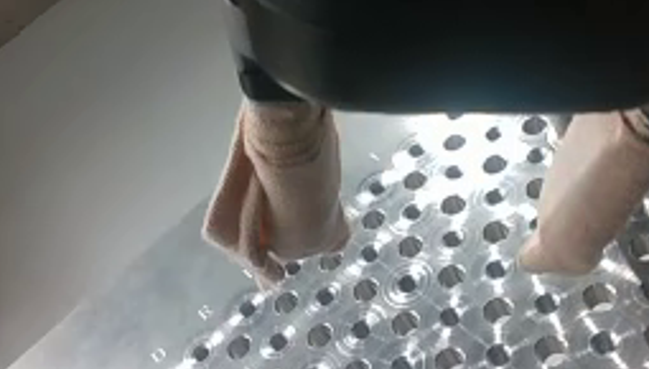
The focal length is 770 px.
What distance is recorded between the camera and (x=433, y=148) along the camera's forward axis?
0.270 m

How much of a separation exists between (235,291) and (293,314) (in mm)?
28

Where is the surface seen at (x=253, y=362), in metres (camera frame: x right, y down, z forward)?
(-0.022, 0.056, 0.244)

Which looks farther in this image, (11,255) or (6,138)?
(6,138)

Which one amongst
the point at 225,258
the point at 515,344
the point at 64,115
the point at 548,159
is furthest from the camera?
the point at 64,115

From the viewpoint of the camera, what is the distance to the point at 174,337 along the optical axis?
267 mm

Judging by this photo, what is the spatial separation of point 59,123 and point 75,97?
83mm

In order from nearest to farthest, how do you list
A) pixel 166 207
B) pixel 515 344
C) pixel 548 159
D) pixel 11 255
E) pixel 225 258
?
1. pixel 515 344
2. pixel 548 159
3. pixel 225 258
4. pixel 166 207
5. pixel 11 255

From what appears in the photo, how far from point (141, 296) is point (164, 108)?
1447 millimetres

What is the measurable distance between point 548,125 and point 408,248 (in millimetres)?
63

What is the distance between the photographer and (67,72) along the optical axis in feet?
6.523

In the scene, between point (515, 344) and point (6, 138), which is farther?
point (6, 138)

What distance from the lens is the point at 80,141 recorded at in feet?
5.726

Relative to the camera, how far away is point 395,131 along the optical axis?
0.933 ft

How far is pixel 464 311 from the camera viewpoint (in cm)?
22.1

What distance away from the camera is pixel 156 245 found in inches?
11.85

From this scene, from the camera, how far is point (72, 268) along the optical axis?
1.466 m

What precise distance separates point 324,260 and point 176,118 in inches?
56.24

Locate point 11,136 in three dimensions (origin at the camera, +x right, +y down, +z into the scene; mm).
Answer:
(-722, -112, 1885)

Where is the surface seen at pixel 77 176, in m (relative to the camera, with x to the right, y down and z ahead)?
(-0.506, -0.016, 1.659)

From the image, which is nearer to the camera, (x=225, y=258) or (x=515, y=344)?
(x=515, y=344)

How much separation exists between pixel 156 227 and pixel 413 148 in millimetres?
1221

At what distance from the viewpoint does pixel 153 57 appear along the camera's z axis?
73.05 inches
